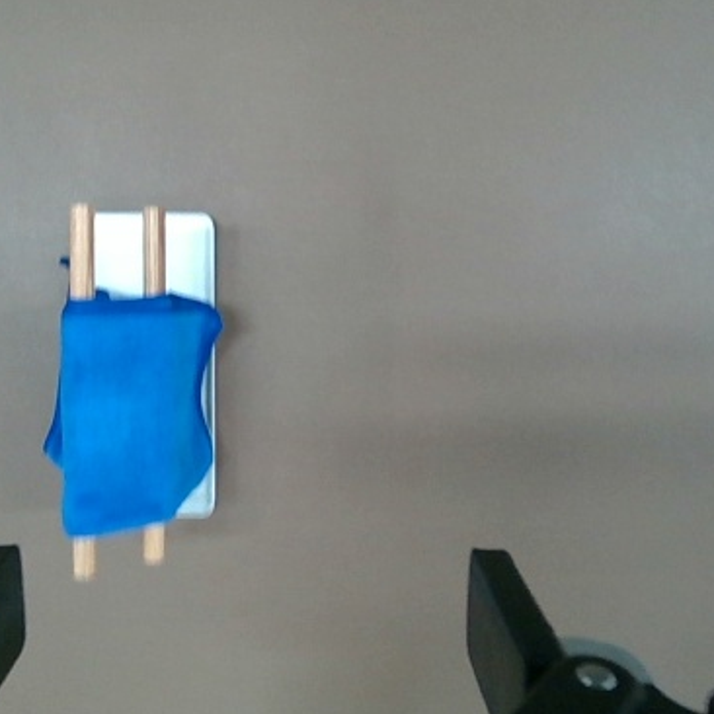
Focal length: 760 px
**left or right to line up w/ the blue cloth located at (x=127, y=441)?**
left

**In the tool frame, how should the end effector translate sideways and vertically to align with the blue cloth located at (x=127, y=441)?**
9.9 cm to the left, 5.4 cm down

